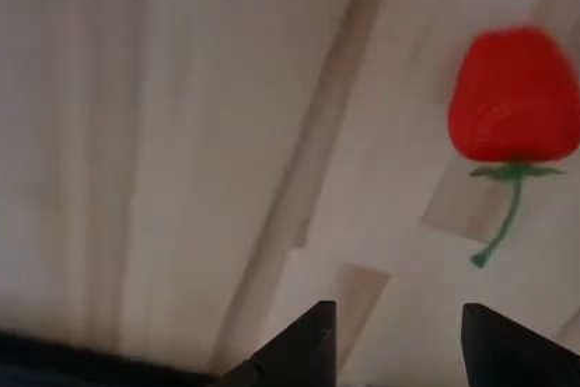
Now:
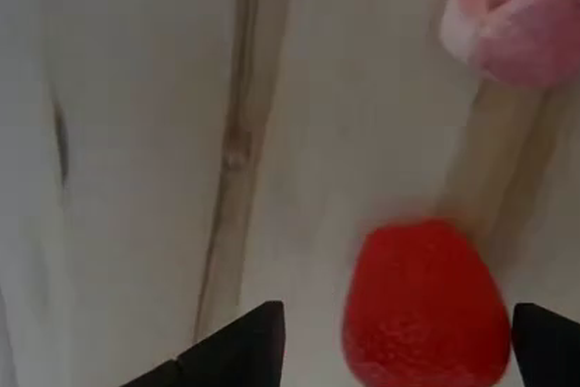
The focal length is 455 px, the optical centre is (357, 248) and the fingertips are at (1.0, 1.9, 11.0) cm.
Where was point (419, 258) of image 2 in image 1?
[512, 56]
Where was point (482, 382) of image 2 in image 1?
[564, 148]
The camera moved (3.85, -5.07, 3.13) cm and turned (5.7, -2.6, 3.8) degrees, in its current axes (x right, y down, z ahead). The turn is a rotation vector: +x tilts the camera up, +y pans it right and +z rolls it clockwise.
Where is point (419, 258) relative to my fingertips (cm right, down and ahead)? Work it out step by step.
Same point in image 1: (512, 56)
Lens distortion: small
Corrected for the turn = (512, 56) rotated by (-5.7, 2.6, -3.8) degrees = (518, 95)
Parallax in y = 95 − 258 = -163 px
Pixels from centre = 95 − 248 = -153 px
Depth = (focal length × move down − pixels from centre × move ahead) / parallax = (455 × (-5.07) − (-153) × 3.13) / (-163) = (-2306.85 − (-478.89)) / (-163) = -1827.96 / (-163) = 11.2 cm
Right of the camera = (x − centre x) × depth / focal length = (419 − 357) × 11.2 / 455 = 1.5 cm
Down from the camera = (y − centre y) × depth / focal length = (258 − 248) × 11.2 / 455 = 0.2 cm
From the fingertips = (right, down, depth) − fingertips = (1.5, 0.2, 11.2) − (1.0, 1.9, 11.0) = (0.5, -1.7, 0.2) cm
Is that point where the fingertips would close? maybe
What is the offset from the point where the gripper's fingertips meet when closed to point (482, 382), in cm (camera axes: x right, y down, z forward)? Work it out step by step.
Same point in image 1: (564, 148)
Lens distortion: small
Corrected for the turn = (564, 148) rotated by (-5.7, 2.6, -3.8) degrees = (580, 179)
Parallax in y = 179 − 382 = -203 px
Pixels from centre = 179 − 248 = -69 px
Depth = (focal length × move down − pixels from centre × move ahead) / parallax = (455 × (-5.07) − (-69) × 3.13) / (-203) = (-2306.85 − (-215.97)) / (-203) = -2090.88 / (-203) = 10.3 cm
Right of the camera = (x − centre x) × depth / focal length = (482 − 357) × 10.3 / 455 = 2.8 cm
Down from the camera = (y − centre y) × depth / focal length = (382 − 248) × 10.3 / 455 = 3.0 cm
From the fingertips = (right, down, depth) − fingertips = (2.8, 3.0, 10.3) − (1.0, 1.9, 11.0) = (1.8, 1.1, -0.7) cm
Is that point where the fingertips would close? yes
